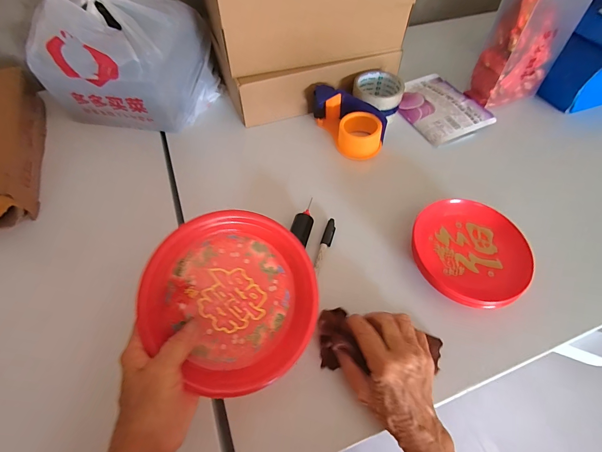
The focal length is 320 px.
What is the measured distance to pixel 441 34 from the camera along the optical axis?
865 millimetres

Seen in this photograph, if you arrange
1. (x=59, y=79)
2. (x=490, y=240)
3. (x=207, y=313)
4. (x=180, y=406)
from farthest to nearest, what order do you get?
(x=59, y=79) > (x=490, y=240) > (x=207, y=313) > (x=180, y=406)

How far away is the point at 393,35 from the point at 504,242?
39.6 centimetres

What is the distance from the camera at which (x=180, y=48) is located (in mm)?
518

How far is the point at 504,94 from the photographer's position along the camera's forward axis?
0.603 metres

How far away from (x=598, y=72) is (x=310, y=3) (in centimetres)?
50.2

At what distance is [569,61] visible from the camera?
1.890 feet

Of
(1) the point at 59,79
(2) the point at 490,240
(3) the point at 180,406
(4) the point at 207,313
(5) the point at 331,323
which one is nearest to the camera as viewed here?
(3) the point at 180,406

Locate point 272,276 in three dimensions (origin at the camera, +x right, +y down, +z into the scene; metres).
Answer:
(-0.030, 0.053, 0.339)

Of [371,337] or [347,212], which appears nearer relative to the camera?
[371,337]

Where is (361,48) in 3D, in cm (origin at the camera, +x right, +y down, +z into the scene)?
(10.5, -30.9, 56.3)

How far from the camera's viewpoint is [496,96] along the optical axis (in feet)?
1.974

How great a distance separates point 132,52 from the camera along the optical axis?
46.1cm

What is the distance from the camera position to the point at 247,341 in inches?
12.46

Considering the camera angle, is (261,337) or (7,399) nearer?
(261,337)

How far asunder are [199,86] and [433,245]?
19.15 inches

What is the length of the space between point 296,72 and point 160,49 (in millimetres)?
218

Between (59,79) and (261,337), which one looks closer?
(261,337)

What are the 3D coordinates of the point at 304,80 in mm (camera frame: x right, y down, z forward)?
(6, -259, 575)

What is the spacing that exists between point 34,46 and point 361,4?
1.614 ft

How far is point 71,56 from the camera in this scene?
45.8cm

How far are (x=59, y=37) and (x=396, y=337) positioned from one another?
0.576 meters

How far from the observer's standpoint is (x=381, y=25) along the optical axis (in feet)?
1.778
